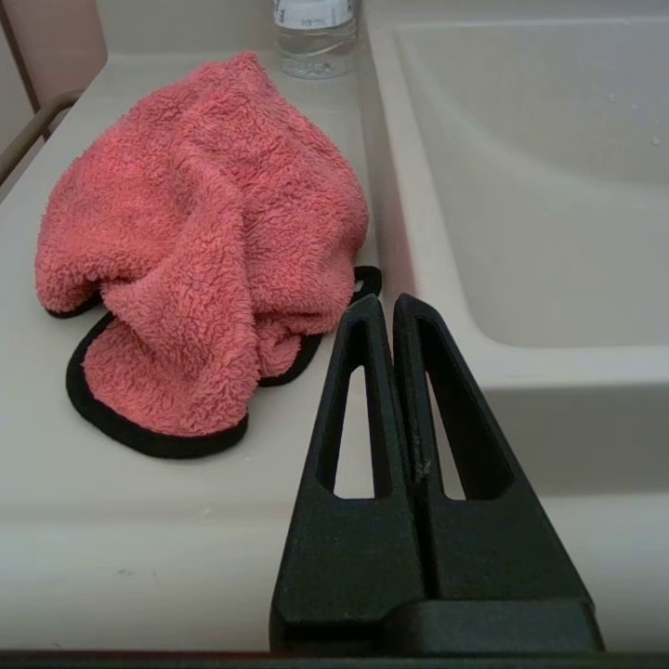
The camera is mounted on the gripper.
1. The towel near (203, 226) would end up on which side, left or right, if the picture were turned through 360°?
left
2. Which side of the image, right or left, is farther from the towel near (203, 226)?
right
